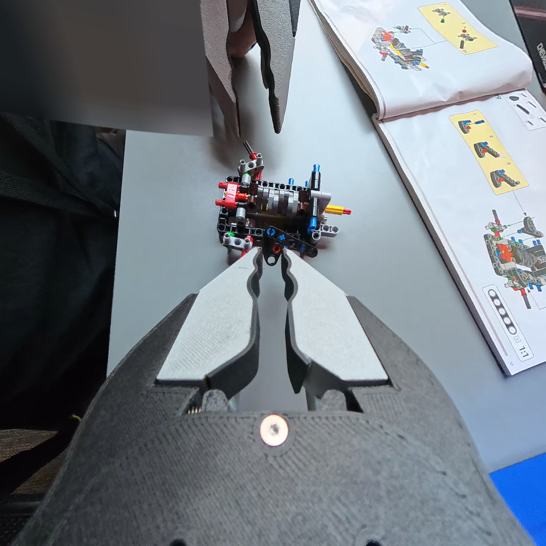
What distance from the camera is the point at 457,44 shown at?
270mm

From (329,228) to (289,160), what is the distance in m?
0.088

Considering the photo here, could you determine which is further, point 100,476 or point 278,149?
point 278,149

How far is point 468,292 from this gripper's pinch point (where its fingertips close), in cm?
17.7

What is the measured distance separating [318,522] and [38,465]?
47.8 cm

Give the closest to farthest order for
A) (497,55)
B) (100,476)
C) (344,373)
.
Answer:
1. (100,476)
2. (344,373)
3. (497,55)

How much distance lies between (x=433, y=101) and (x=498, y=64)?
95 mm

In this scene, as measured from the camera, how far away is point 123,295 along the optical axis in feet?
0.617

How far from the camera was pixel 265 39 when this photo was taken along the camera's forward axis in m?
0.175

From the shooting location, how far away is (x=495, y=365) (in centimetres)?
18.8

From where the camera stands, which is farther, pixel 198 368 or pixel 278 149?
pixel 278 149

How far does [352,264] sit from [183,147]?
0.199 m

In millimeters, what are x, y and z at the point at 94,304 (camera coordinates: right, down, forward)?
(-184, 33, 236)

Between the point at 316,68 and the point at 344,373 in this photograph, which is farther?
the point at 316,68

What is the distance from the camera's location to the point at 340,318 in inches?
3.32

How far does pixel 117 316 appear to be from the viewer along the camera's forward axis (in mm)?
184

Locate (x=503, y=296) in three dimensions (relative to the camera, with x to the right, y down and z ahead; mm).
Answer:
(200, 21, 199)

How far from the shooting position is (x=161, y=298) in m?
0.189

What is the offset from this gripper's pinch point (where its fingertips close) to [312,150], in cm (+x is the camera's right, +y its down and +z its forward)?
(4.1, -11.1, 8.2)

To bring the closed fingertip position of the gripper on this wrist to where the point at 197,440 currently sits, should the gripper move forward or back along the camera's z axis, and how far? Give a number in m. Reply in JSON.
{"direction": "back", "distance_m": 0.105}

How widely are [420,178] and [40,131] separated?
341 mm

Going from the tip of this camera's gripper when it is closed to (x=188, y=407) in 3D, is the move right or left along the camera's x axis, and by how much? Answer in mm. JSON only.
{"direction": "left", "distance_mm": 21}

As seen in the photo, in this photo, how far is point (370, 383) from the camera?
0.064 metres

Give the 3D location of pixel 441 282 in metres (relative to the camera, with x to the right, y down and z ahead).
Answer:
(0.150, 0.009, 0.204)

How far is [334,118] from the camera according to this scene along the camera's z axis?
0.246 metres

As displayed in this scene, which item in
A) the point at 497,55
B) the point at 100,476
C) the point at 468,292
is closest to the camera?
the point at 100,476

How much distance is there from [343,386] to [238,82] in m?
0.312
